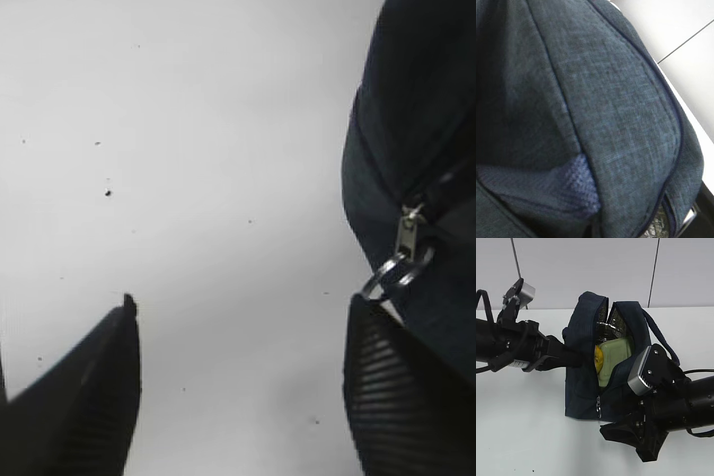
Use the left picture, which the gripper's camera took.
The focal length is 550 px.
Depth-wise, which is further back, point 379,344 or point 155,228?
Point 155,228
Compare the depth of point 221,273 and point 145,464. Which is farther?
Point 221,273
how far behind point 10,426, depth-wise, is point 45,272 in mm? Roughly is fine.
188 millimetres
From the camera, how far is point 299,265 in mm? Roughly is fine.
239 millimetres
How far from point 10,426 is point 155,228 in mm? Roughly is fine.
190 millimetres
